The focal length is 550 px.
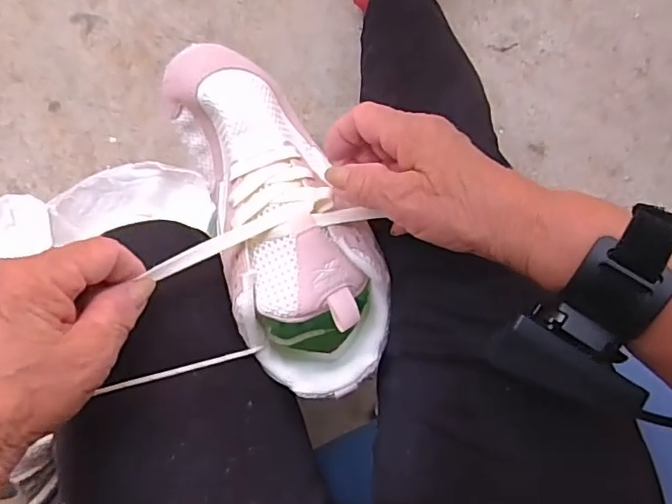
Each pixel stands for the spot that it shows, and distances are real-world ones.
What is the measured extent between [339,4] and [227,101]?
0.430 m

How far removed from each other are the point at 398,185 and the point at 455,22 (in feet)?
1.672

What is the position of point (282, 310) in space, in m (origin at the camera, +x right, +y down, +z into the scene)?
(-0.030, 0.033, 0.313)

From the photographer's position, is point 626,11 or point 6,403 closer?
point 6,403

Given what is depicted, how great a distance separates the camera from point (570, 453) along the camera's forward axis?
0.305 m

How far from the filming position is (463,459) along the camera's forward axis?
1.060ft

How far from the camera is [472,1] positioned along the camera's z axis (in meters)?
0.685

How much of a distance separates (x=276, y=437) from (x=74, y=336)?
0.522 feet

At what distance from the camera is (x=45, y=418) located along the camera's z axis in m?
0.227

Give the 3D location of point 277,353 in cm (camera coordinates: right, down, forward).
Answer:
(-3.8, 6.6, 35.7)

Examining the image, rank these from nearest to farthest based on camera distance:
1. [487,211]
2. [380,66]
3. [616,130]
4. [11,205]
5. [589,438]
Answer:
[487,211], [589,438], [11,205], [380,66], [616,130]

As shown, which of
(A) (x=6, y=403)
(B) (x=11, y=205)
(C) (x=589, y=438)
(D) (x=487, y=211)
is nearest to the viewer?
(A) (x=6, y=403)

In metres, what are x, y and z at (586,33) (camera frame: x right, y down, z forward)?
(0.315, -0.274, 0.675)

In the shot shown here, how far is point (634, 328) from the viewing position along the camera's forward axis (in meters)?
0.231

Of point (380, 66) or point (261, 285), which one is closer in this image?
point (261, 285)

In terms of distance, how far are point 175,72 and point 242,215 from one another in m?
0.099

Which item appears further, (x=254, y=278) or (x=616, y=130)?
(x=616, y=130)

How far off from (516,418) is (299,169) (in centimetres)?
19.5

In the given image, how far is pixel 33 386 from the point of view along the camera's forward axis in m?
0.223

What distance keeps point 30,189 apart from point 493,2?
0.630m

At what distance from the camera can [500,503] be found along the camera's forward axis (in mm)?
309

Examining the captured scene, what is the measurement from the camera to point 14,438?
22.1 centimetres

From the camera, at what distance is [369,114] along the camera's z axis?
0.936 feet
